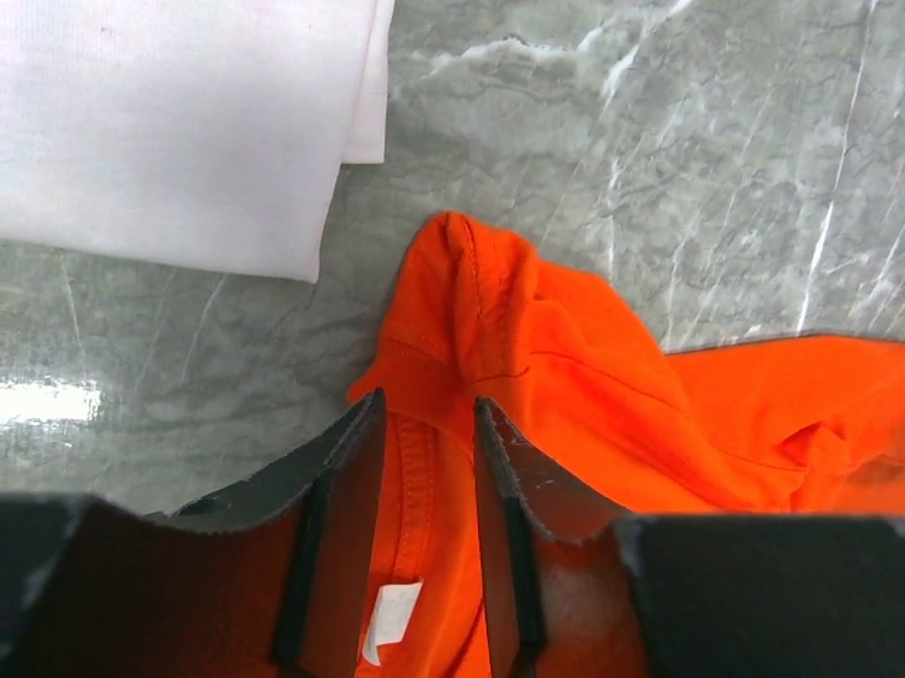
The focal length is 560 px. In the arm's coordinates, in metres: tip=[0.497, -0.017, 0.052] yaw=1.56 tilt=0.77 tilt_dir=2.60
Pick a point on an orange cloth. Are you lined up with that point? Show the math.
Orange cloth: pixel (786, 424)
Going straight down, the gripper lands at: (400, 385)
Error right in the picture ~ 0.188 m
Error up in the picture ~ -0.042 m
Picture right, in the arm's axes = (cos(yaw), sin(yaw)) = (cos(1.56), sin(1.56)) = (0.011, 1.000)
Picture up, in the arm's axes = (-sin(yaw), cos(yaw)) = (-1.000, 0.011)
Move = error right * picture right + error up * picture up = 0.188 * (0.011, 1.000) + (-0.042) * (-1.000, 0.011) = (0.044, 0.188) m
Target = tip + move = (0.497, -0.017) + (0.044, 0.188) = (0.541, 0.171) m
Length of the move = sqrt(0.044**2 + 0.188**2) = 0.193 m
Lined up (within 0.02 m)? 0.193 >= 0.02, so no
